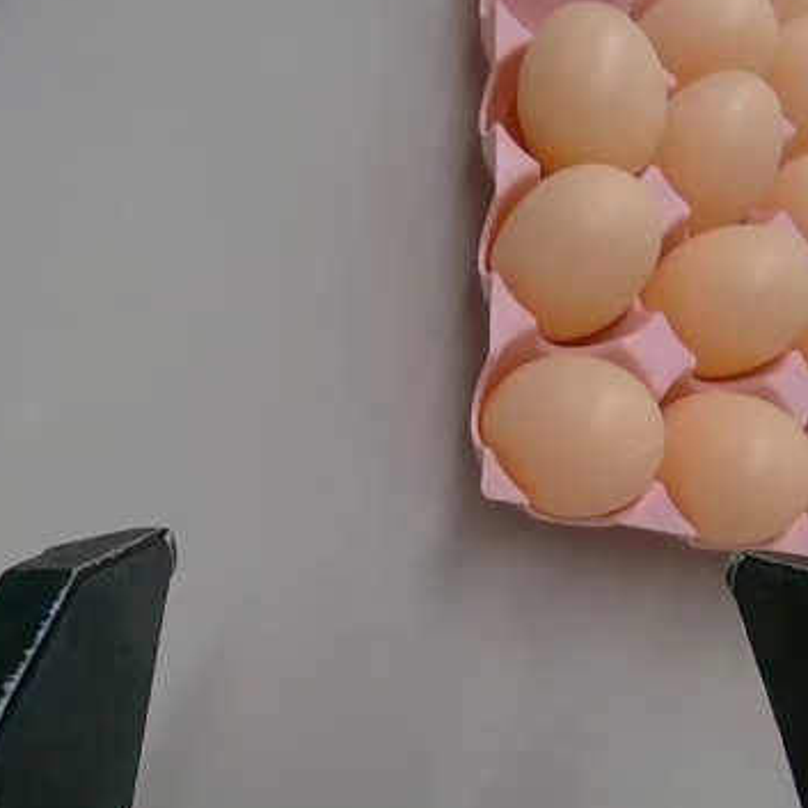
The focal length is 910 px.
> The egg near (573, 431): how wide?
3.7 centimetres
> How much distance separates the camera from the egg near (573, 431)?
20.1 centimetres
